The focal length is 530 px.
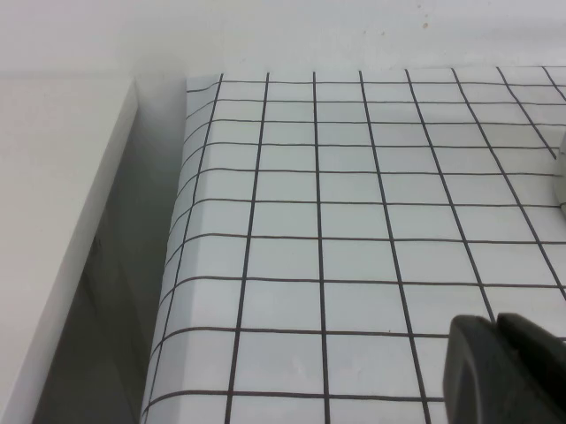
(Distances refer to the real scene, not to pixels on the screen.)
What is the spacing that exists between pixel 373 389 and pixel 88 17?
18.09 inches

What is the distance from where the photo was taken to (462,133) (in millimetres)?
487

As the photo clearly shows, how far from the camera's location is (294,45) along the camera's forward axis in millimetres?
569

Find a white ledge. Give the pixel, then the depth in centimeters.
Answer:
(62, 222), 39.4 centimeters

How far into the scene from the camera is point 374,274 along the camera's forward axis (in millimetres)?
349

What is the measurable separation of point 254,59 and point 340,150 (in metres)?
0.177

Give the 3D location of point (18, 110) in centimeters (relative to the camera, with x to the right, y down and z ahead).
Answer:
(-25.5, -10.6, 52.4)

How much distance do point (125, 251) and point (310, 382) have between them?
507mm

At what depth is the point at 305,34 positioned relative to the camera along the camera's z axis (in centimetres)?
56.2

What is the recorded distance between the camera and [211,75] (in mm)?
583

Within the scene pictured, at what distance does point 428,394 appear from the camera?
0.281m

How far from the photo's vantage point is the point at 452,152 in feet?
1.516

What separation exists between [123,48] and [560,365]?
55.8 cm

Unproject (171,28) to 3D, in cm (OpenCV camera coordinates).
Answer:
(-11.2, -19.6, 55.2)

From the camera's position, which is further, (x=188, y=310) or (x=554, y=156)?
(x=554, y=156)

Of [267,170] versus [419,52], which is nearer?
[267,170]

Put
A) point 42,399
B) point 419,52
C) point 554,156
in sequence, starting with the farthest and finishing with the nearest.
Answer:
1. point 419,52
2. point 554,156
3. point 42,399

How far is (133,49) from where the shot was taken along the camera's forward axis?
0.565m
